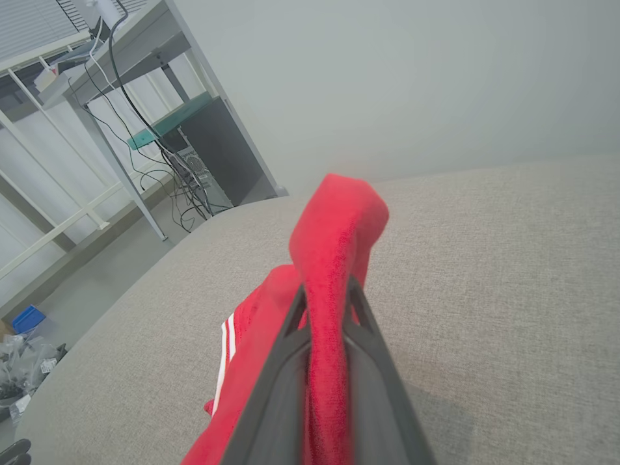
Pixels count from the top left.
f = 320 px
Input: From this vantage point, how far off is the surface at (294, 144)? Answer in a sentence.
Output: In this image, the depth of the surface at (294, 144) is roughly 75.8 cm.
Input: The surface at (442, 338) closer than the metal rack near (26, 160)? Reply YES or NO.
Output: YES.
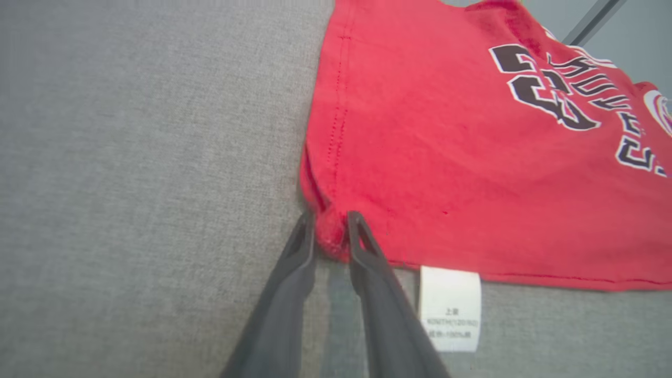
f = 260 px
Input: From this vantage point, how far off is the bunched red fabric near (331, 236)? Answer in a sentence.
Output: In this image, the depth of the bunched red fabric near (331, 236) is roughly 9.7 cm.
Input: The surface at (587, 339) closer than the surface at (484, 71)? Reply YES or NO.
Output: YES.
